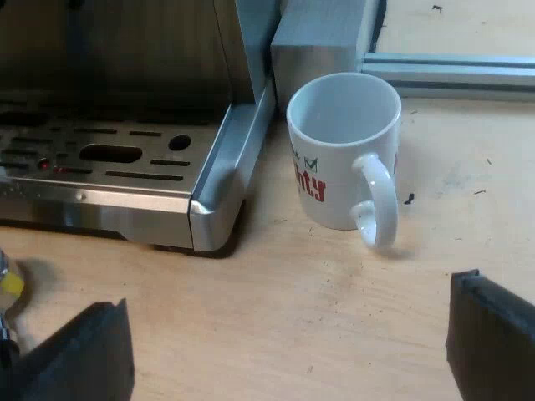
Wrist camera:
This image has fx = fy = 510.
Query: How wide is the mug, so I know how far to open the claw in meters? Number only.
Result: 0.076
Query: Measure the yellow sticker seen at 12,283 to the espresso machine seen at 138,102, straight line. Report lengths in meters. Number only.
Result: 0.187
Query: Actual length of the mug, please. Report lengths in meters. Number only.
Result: 0.121
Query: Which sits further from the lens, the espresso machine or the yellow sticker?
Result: espresso machine
